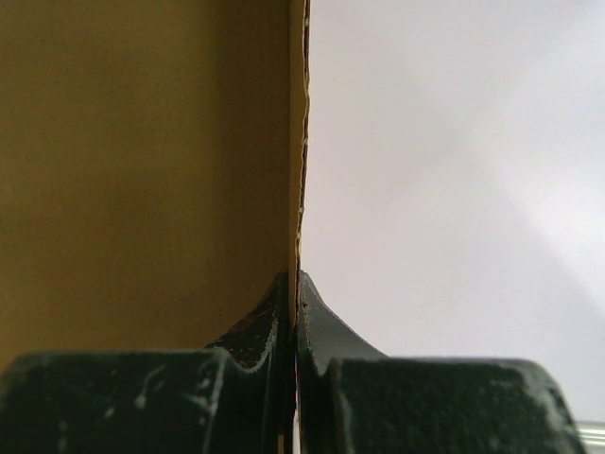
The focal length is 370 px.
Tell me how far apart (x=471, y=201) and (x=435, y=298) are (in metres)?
0.18

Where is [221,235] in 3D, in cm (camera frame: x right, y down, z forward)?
(-3.3, 0.2, 15.2)

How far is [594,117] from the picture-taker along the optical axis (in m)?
0.53

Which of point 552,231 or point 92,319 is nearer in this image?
point 92,319

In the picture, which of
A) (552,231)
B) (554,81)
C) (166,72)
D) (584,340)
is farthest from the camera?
(584,340)

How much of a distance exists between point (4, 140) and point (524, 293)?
2.363ft

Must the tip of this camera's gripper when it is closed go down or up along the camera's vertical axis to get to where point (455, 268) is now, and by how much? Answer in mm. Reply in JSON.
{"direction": "down", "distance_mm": 45}

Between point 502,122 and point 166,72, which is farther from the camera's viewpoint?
point 502,122

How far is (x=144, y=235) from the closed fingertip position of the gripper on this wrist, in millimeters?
65

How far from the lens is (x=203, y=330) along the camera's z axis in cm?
16.1

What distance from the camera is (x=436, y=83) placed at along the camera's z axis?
0.54m

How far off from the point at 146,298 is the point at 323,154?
0.47 meters

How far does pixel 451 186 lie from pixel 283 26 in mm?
517

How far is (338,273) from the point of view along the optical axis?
2.195 feet

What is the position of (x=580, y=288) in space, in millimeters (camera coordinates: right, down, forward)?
(475, 100, 625)

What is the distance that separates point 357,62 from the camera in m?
0.54

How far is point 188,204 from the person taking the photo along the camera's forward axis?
152 mm

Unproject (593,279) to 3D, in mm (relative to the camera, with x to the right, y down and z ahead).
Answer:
(490, 83, 617)

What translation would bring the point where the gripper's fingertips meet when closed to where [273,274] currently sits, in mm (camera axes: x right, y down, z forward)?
(-8, -2, 2)

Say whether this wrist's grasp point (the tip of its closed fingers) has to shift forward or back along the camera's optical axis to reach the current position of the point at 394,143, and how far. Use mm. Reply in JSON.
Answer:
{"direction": "forward", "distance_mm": 426}

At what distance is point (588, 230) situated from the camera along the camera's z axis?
1.933 feet

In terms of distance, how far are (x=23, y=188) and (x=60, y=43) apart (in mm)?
62

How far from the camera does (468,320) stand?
670 millimetres

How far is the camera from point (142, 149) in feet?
0.49

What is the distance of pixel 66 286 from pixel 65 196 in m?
0.04

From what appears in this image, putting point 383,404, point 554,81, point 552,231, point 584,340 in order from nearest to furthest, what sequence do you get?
point 383,404 → point 554,81 → point 552,231 → point 584,340
